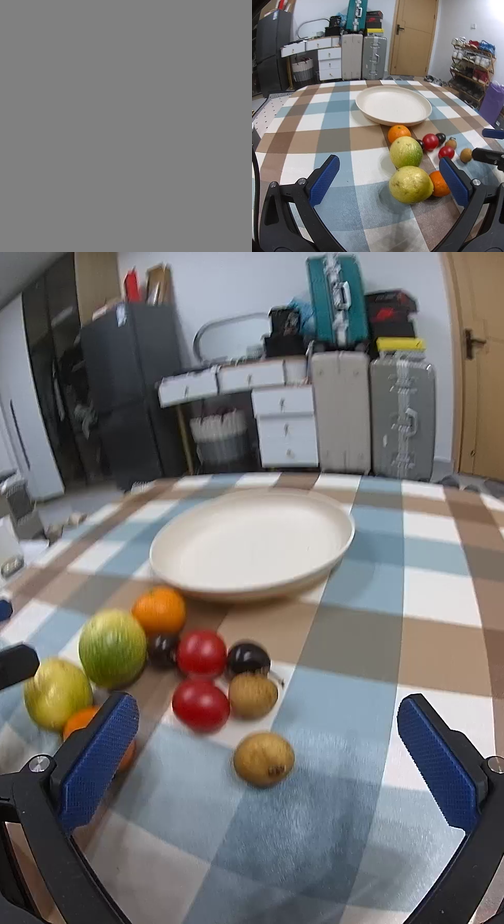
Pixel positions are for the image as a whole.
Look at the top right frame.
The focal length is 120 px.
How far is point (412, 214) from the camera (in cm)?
11.6
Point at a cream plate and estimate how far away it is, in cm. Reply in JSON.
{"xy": [393, 105], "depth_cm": 32.8}
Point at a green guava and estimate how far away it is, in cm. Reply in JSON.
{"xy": [406, 152], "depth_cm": 15.1}
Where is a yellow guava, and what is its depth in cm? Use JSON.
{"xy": [410, 185], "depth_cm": 11.1}
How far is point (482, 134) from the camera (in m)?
0.197
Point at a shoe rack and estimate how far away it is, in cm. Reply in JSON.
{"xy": [473, 66], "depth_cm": 120.6}
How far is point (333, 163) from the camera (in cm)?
9.1
